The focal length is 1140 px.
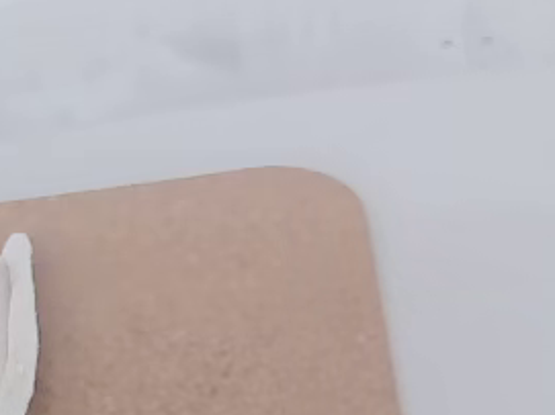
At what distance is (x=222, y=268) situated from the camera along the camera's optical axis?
43.5cm

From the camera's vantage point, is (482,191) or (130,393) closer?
(130,393)

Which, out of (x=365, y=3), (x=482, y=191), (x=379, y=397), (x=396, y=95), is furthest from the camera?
(x=365, y=3)

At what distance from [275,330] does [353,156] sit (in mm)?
107

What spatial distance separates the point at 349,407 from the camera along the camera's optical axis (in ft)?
1.233

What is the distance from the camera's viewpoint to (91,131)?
0.520 meters

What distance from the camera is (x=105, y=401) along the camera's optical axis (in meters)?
0.389

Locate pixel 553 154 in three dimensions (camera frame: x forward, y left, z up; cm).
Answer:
(47.2, -11.8, 2.4)

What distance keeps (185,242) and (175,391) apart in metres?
0.078

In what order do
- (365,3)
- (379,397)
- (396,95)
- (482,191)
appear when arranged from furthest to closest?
1. (365,3)
2. (396,95)
3. (482,191)
4. (379,397)

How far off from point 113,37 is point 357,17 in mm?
175

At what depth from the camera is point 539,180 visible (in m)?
0.460

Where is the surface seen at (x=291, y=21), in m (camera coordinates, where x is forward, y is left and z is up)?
(0.799, -0.010, 0.134)

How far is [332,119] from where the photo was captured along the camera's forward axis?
1.657ft

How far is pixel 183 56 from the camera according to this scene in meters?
0.814

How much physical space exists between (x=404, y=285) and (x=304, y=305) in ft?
0.127

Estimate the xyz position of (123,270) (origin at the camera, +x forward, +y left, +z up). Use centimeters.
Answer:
(44.0, 6.0, -2.4)

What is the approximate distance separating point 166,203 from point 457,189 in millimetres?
120

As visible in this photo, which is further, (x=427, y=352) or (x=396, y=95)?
(x=396, y=95)

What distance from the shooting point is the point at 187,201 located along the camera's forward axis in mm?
468

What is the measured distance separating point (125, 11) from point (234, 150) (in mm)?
325

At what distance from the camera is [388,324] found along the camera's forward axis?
1.335 ft

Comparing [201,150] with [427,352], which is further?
[201,150]
